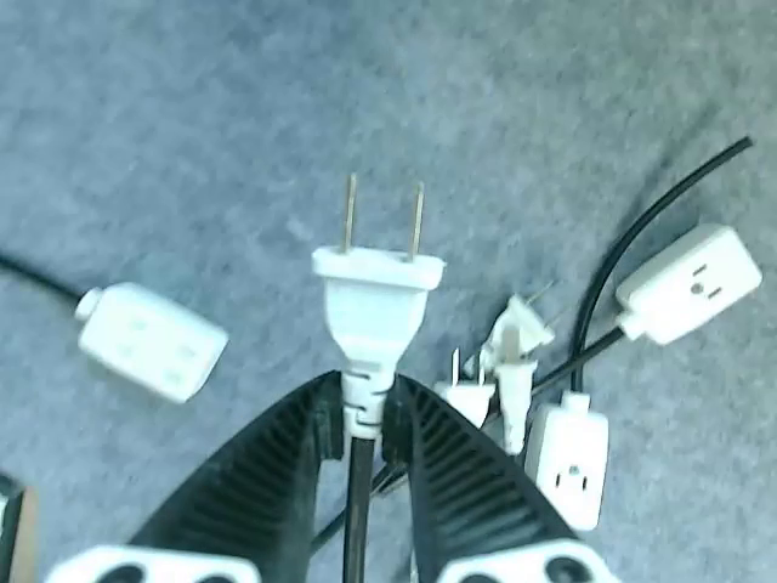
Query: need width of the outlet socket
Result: approximately 3.7 centimeters
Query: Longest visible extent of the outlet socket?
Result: approximately 6.2 centimeters
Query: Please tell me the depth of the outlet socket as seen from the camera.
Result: approximately 23.5 centimeters
